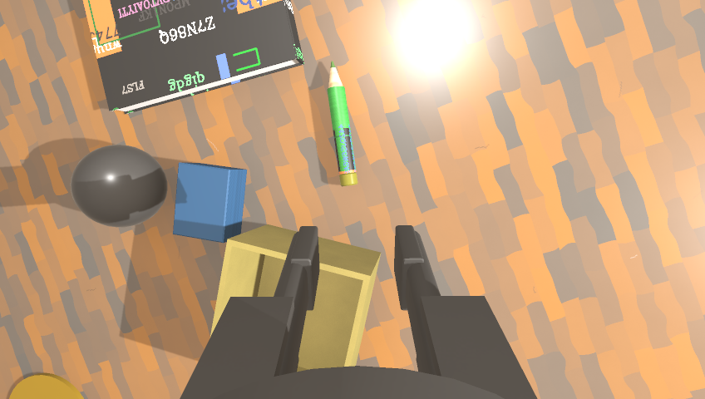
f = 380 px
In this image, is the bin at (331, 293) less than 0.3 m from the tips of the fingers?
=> Yes
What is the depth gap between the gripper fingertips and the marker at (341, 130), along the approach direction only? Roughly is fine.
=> 0.14 m
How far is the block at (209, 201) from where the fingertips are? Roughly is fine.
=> 0.17 m
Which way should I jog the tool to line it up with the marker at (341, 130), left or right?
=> Left
